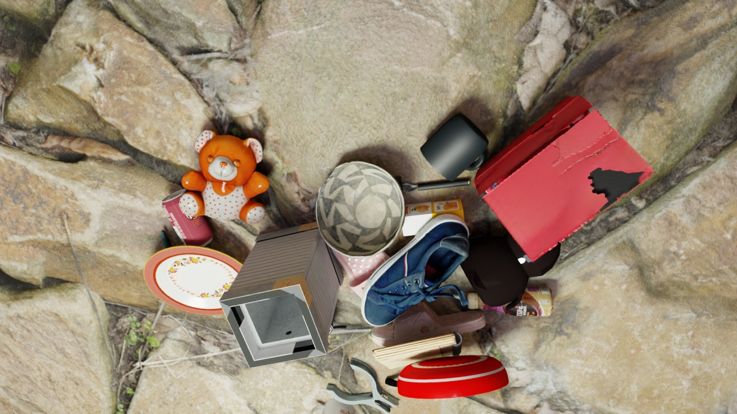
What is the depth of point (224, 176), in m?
0.951
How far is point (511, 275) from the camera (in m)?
0.919
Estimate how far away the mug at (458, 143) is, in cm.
95.0
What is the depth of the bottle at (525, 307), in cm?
107.5
